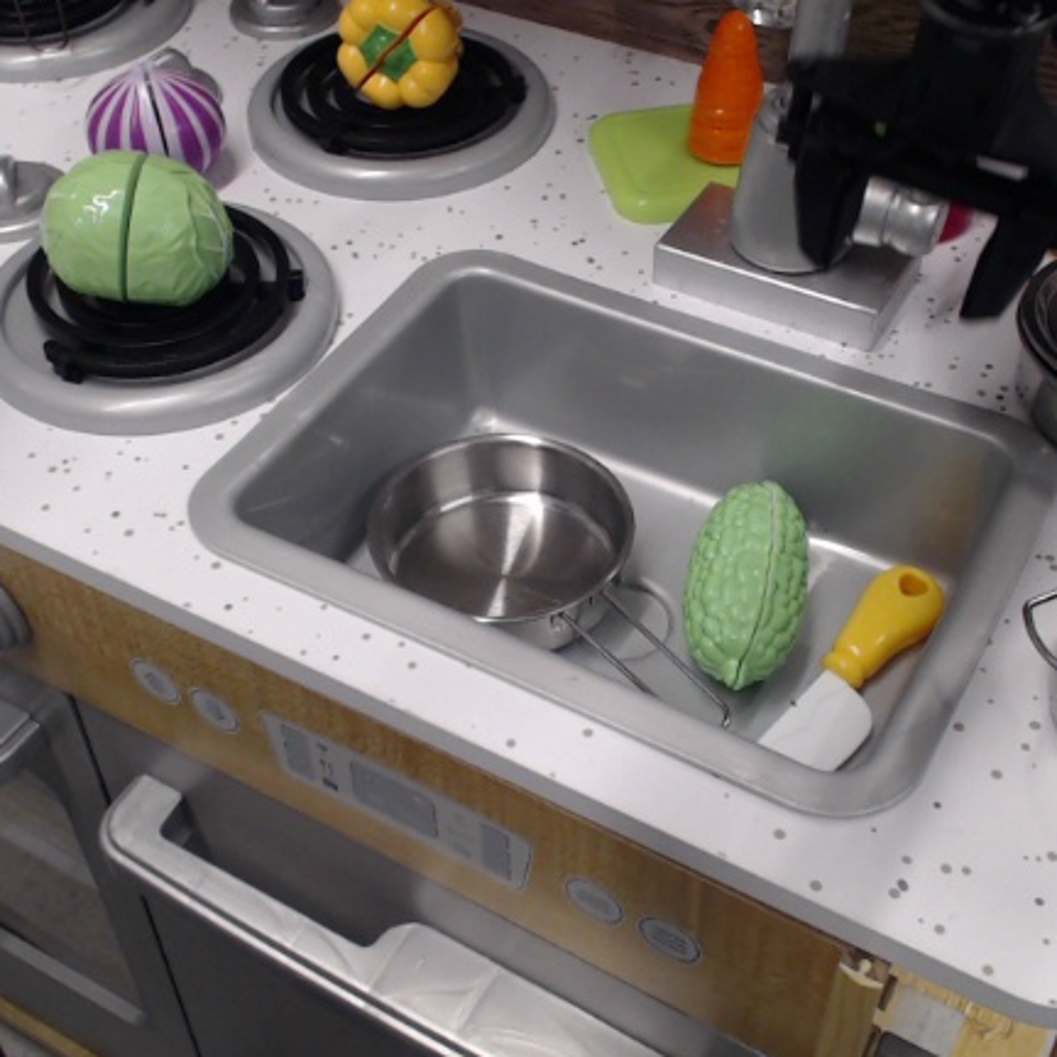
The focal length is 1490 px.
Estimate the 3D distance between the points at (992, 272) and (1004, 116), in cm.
4.9
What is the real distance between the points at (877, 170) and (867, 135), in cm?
1.1
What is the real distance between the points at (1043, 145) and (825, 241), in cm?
7.7
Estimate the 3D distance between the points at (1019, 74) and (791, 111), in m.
0.072
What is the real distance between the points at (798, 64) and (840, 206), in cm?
4.8
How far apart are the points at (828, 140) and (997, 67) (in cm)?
6.2
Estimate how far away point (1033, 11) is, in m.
0.394
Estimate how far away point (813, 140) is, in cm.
45.4
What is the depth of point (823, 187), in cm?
46.4
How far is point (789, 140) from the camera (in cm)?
46.9
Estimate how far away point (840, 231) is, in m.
0.493
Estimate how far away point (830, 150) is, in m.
0.452
